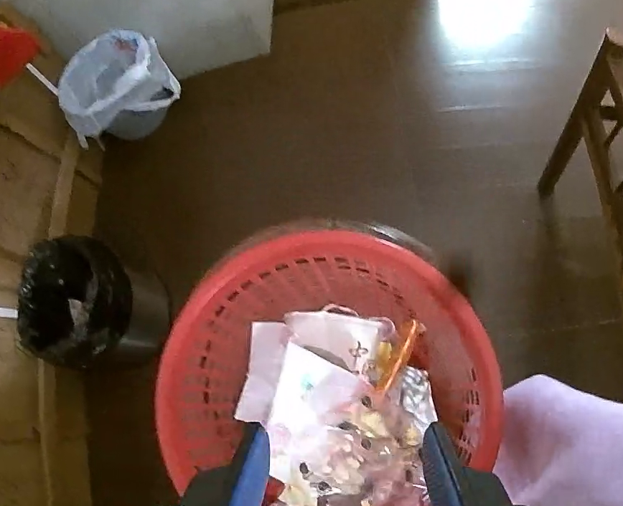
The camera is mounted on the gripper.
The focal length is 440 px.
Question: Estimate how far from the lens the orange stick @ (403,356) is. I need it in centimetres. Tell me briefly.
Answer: The depth is 29.4 cm.

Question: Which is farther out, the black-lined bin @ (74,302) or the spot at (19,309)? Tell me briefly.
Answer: It's the black-lined bin @ (74,302).

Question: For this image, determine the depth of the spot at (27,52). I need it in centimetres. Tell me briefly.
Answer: Depth: 65.3 cm.

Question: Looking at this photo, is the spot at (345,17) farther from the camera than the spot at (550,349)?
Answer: Yep

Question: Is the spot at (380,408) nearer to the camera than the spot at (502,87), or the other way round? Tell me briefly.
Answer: It looks like the spot at (380,408) is nearer.

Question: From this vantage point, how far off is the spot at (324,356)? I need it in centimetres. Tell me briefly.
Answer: Approximately 29.7 cm.

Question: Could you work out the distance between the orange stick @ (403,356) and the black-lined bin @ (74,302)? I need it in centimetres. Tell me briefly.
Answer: ~84.3 cm

